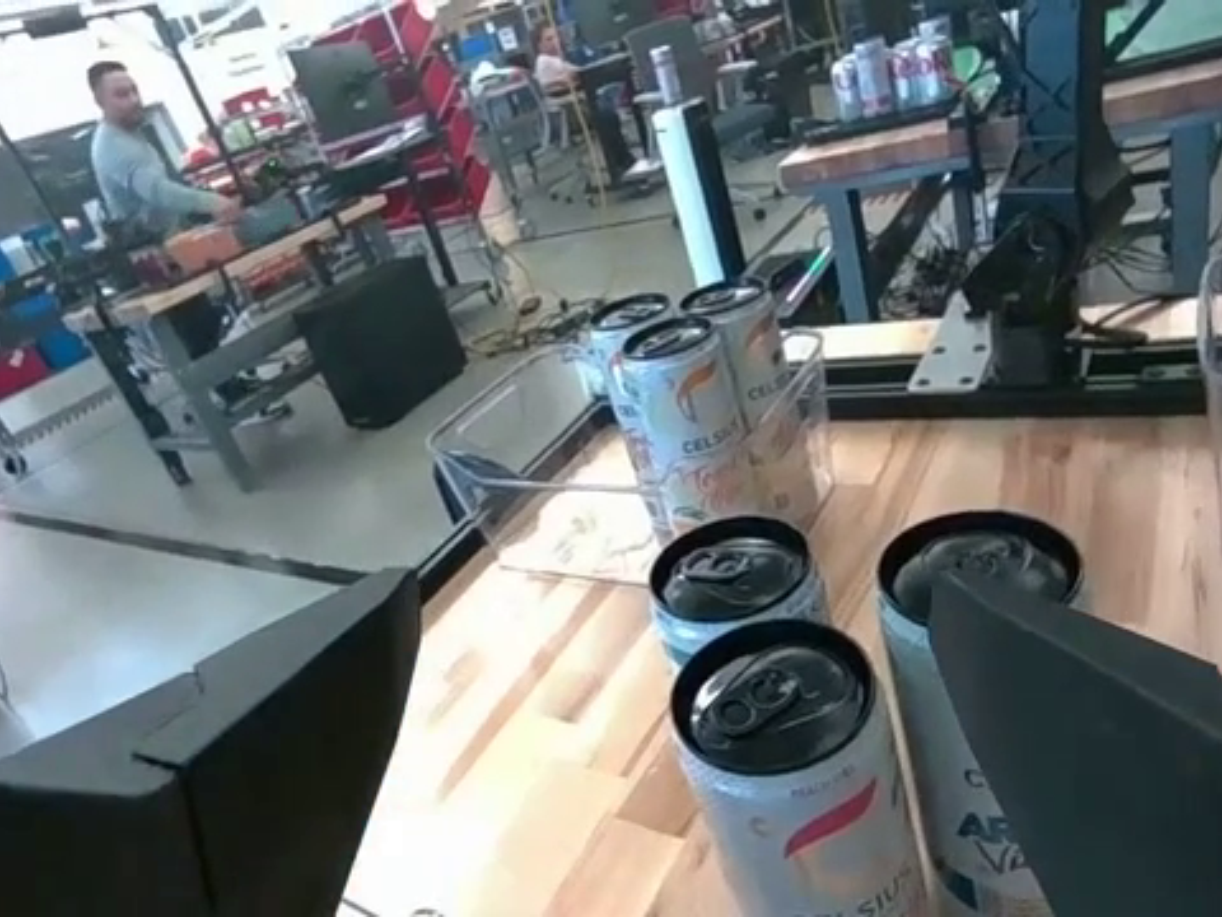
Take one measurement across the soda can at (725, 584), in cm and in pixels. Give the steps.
Real size ≈ 5.3 cm
Opposite edges: (651, 607), (810, 560)
Size in pixels = √((810 - 651)² + (607 - 560)²) = 166 px
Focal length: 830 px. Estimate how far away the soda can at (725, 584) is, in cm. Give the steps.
Distance from the camera = focal length × real size / size in pixels = 830 × 5.3 / 166 = 26.5 cm
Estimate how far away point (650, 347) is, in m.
0.458
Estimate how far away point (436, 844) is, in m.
0.405
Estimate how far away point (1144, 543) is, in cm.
43.3
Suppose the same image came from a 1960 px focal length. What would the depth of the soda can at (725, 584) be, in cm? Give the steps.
Distance from the camera = focal length × real size / size in pixels = 1960 × 5.3 / 166 = 62.6 cm
